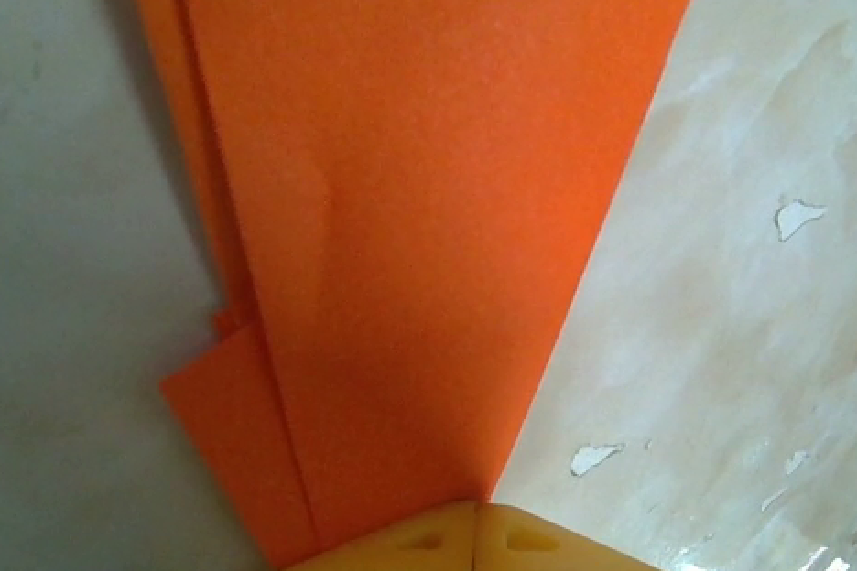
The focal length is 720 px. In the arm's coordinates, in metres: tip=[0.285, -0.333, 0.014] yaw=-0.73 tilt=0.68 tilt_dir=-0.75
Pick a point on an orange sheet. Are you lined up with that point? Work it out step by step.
Orange sheet: pixel (418, 26)
Where the gripper would land if lowered vertically: (464, 534)
Offset right in the picture ~ -0.008 m
Offset up in the picture ~ 0.065 m
Picture right, in the arm's axes = (cos(yaw), sin(yaw)) = (cos(-0.73), sin(-0.73)) = (0.745, -0.667)
Picture up, in the arm's axes = (-sin(yaw), cos(yaw)) = (0.667, 0.745)
Move = offset right * picture right + offset up * picture up = -0.008 * (0.745, -0.667) + 0.065 * (0.667, 0.745) = (0.037, 0.054) m
Target = tip + move = (0.285, -0.333) + (0.037, 0.054) = (0.322, -0.279) m
Length of the move = sqrt(0.037**2 + 0.054**2) = 0.065 m
Lined up (within 0.02 m)? 0.065 >= 0.02, so no
